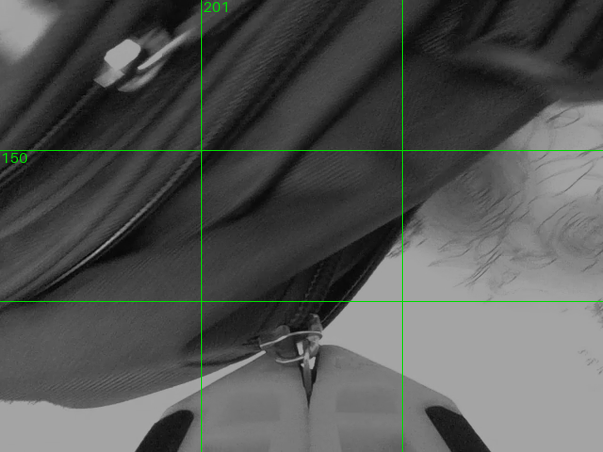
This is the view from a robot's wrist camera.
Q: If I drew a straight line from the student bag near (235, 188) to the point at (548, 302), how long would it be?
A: 12.7 centimeters
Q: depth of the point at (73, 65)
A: 6.6 centimeters
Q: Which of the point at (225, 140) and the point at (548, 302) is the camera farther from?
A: the point at (548, 302)
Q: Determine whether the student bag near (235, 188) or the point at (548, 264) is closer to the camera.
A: the student bag near (235, 188)
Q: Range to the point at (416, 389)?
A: 6.8 centimeters
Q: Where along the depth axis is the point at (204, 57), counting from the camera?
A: 7.1 centimeters
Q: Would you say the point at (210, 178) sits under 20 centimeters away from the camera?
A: yes
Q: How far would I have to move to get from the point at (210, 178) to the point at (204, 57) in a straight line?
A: 2.4 centimeters
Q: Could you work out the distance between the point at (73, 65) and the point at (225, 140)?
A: 3.0 centimeters
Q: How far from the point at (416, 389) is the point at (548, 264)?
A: 10.0 centimeters
